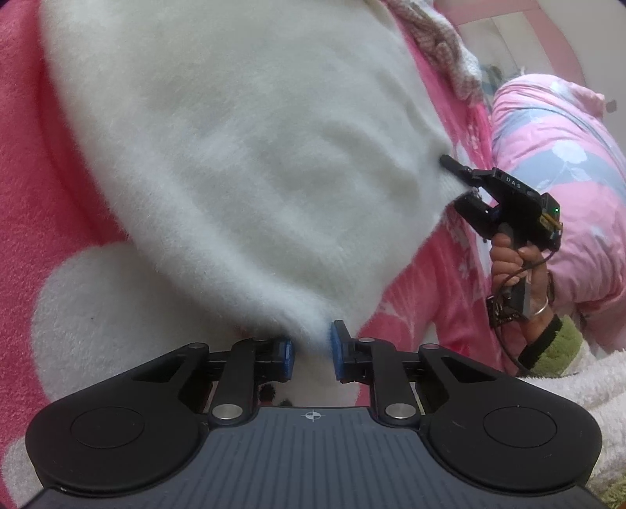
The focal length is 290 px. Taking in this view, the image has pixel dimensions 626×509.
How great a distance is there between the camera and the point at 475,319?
0.43 m

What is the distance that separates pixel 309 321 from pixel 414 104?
0.899 ft

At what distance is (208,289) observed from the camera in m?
0.11

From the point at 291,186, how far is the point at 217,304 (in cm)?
7.7

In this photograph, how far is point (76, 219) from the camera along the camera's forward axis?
0.286 ft

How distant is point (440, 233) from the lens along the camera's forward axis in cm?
33.6

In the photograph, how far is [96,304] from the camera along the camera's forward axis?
9.0cm

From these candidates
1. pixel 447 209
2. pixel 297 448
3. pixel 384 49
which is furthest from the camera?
pixel 447 209

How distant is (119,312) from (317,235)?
10.9 cm

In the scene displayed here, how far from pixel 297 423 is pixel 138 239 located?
3.53 inches

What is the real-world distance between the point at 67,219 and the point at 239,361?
0.290 feet

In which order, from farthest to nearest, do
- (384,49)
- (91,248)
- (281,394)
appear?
(384,49) > (281,394) > (91,248)

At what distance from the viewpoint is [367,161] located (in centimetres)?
20.3

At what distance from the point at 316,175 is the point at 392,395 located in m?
0.13

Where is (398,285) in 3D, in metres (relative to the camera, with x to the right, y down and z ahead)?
(0.074, 0.022, 0.250)

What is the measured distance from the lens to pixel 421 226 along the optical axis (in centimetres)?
25.5

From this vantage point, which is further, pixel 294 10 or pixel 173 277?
pixel 294 10

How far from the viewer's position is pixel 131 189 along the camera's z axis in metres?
0.10

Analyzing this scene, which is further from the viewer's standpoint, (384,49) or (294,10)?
(384,49)

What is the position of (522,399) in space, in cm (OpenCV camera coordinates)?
(5.5, 3.7, 5.7)

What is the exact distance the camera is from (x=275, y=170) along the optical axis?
0.491ft

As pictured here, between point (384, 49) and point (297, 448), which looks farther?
point (384, 49)

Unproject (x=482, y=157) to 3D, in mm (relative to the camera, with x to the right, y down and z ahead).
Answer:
(429, -261, 629)
